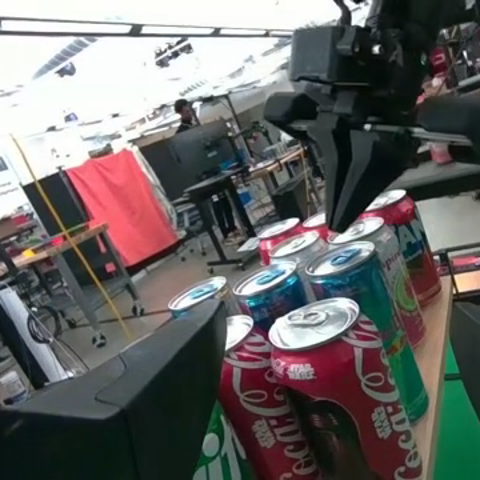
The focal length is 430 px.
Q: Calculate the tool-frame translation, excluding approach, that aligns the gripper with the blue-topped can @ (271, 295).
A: Left by 3 centimetres; down by 8 centimetres
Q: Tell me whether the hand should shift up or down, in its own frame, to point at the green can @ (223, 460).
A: Down
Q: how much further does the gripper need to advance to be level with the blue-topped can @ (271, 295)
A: 18 centimetres
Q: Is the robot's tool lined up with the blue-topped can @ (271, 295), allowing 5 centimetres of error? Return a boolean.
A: False
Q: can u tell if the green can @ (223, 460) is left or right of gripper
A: Left
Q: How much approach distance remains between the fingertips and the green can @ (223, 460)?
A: 7 centimetres
